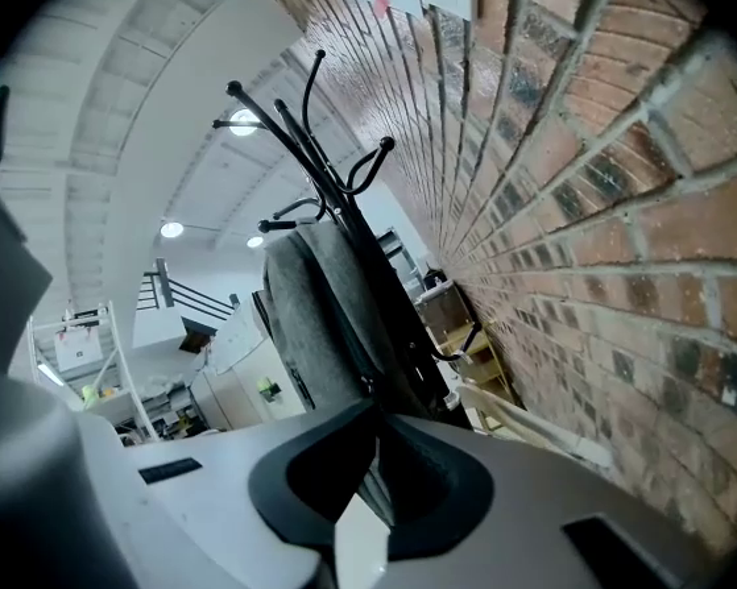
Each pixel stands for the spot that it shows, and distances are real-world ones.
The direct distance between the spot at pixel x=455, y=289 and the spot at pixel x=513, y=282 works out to 1293 mm.
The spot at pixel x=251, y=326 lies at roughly 1578 mm from the camera.
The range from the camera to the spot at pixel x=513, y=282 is 483 mm.
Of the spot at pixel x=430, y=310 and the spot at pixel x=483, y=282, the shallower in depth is the spot at pixel x=483, y=282.
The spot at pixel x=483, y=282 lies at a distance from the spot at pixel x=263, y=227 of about 905 mm.
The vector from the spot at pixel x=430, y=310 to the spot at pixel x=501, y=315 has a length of 975 mm.
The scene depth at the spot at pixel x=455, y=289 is 1717 mm.
